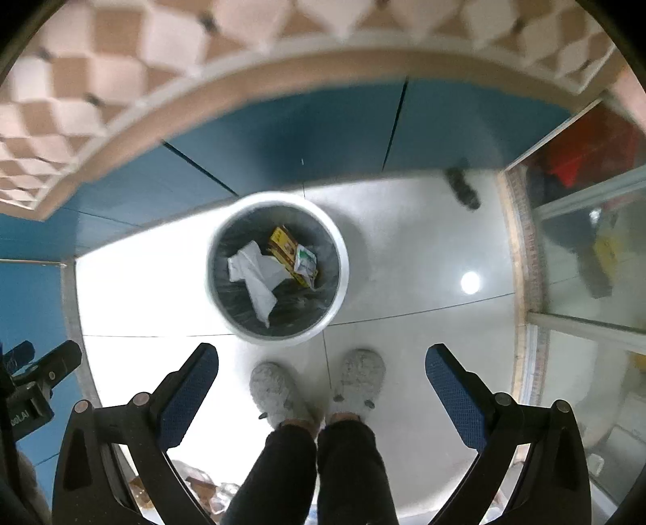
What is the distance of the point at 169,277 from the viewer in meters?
0.67

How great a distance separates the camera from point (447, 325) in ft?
1.95

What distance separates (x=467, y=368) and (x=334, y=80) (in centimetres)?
72.2

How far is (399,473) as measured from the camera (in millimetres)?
598

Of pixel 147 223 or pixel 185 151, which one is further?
pixel 147 223

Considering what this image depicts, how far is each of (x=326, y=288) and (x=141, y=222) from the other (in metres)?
0.56

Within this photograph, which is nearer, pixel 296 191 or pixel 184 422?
pixel 184 422

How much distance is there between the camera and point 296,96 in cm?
23.6

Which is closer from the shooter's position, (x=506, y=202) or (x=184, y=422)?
(x=184, y=422)

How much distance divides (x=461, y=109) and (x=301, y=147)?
0.26 m

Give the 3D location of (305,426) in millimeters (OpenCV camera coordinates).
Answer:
(-38, 398, 578)

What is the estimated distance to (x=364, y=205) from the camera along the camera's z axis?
24.41 inches

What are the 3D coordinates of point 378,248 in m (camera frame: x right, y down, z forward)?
(0.147, -0.068, 0.617)

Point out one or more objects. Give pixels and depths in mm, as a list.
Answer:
- round white trash bin (341,259): 374 mm
- small white-green packet (305,265): 529 mm
- crumpled white tissue (256,275): 434 mm
- yellow box (285,246): 506 mm

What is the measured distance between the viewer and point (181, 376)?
0.265 feet

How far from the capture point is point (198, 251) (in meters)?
0.66

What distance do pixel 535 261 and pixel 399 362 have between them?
50.3 cm

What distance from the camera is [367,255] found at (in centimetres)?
62.0
